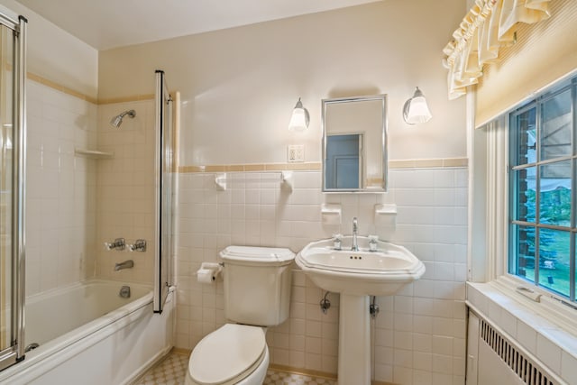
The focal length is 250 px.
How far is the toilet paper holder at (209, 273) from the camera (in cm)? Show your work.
Endpoints: (196, 271), (221, 271)
Real size ~ 17.0 cm
Size in pixels = 221 - 196 = 25 px
Depth = focal length * real size / size in pixels = 250 * 17.0 / 25 = 170.0 cm
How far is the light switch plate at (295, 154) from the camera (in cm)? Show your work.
Endpoints: (295, 144), (295, 162)
Real size ~ 11.8 cm
Size in pixels = 162 - 144 = 18 px
Depth = focal length * real size / size in pixels = 250 * 11.8 / 18 = 163.9 cm
